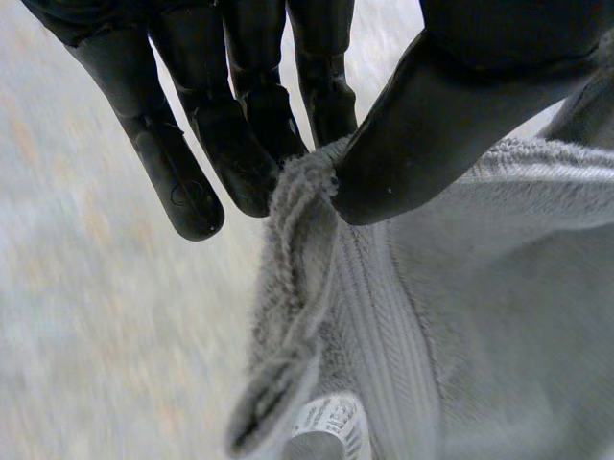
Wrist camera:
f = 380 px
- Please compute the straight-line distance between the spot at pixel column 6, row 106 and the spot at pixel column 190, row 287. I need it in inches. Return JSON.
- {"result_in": 13.9}
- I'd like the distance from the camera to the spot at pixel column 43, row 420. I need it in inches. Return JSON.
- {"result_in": 18.8}
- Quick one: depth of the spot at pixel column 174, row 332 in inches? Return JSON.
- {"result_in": 21.3}
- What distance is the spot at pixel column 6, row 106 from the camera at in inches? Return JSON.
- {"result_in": 20.3}
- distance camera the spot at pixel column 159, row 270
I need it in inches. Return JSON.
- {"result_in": 21.5}
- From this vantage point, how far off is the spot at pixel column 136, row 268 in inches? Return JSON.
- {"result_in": 21.2}
